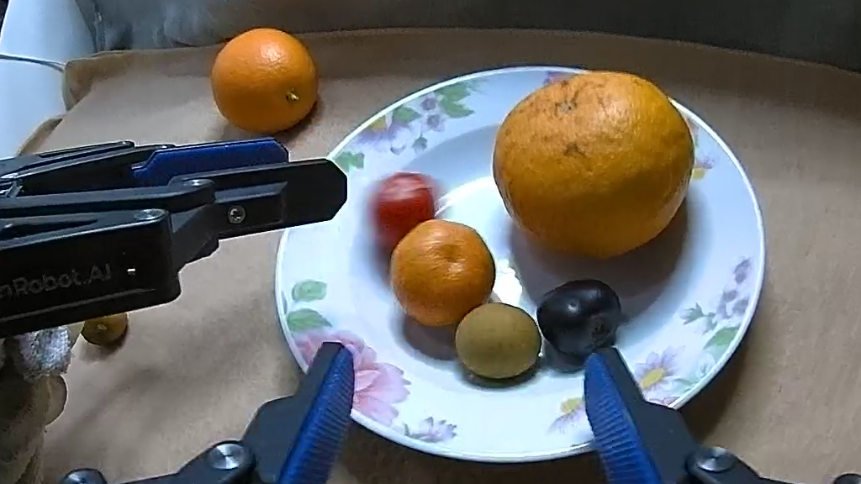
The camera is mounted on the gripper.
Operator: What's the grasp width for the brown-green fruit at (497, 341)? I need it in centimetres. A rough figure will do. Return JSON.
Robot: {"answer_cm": 3}
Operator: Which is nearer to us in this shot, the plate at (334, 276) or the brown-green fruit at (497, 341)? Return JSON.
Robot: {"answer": "brown-green fruit"}
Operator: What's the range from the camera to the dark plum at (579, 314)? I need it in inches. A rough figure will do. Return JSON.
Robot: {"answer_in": 6}
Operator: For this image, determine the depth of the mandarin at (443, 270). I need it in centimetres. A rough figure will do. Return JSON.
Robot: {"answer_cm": 17}
